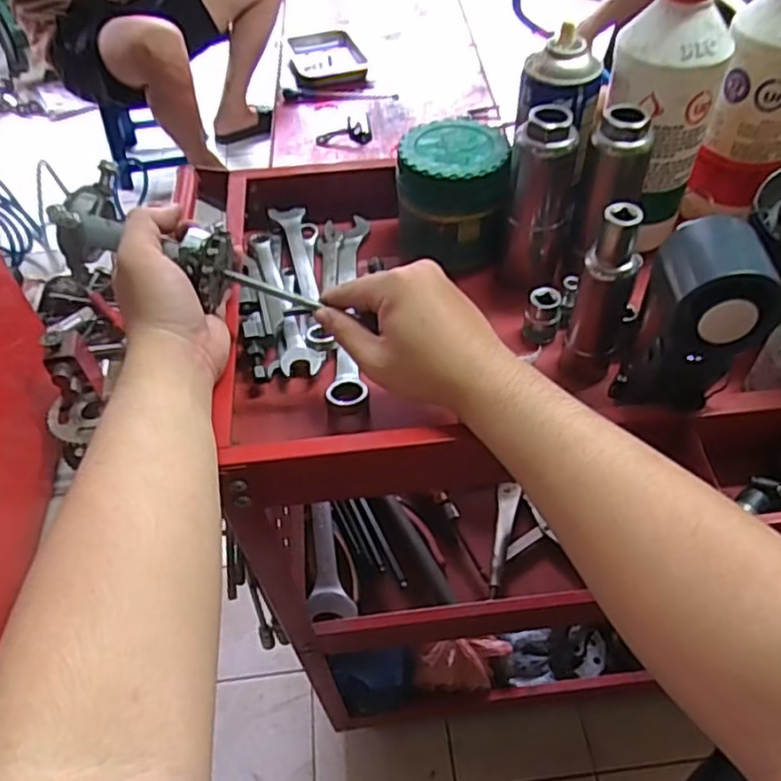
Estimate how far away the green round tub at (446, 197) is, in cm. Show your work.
Edges: (453, 119), (453, 276)
Actual size ~ 14.4 cm
Size in pixels = 276 - 119 = 157 px
Focal length ~ 660 px
Distance from the camera = focal length * actual size / size in pixels = 660 * 14.4 / 157 = 60.5 cm
